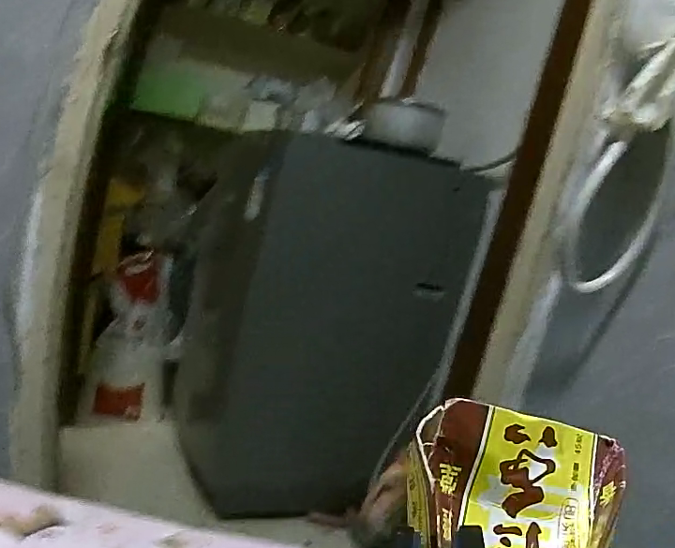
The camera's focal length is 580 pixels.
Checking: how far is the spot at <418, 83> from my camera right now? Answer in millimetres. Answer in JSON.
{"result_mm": 1823}

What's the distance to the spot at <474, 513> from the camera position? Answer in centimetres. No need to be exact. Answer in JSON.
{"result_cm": 12}

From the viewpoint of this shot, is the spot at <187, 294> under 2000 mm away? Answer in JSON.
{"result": true}

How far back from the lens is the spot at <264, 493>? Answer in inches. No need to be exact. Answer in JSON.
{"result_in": 48}

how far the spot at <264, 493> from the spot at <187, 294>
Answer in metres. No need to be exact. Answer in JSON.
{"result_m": 0.65}

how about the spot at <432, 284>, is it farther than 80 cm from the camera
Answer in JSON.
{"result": true}

